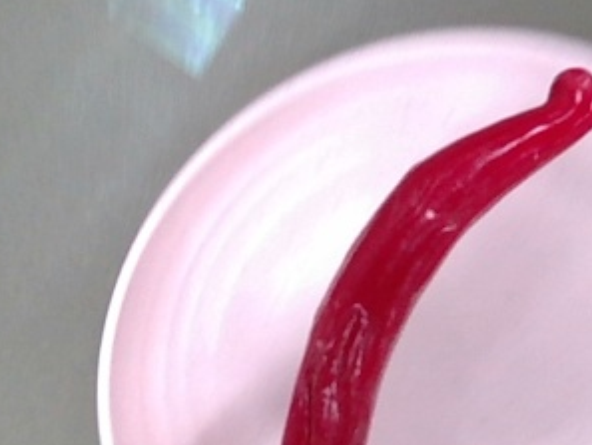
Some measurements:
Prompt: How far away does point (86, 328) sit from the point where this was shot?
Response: Approx. 23.0 cm.

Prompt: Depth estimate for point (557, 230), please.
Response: Approx. 21.5 cm.

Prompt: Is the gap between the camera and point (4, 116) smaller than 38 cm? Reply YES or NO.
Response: YES.

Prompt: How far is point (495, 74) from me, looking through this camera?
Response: Approx. 20.4 cm.

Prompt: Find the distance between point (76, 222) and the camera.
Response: Approx. 22.6 cm.

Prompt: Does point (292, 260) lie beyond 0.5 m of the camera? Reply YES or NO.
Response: NO.

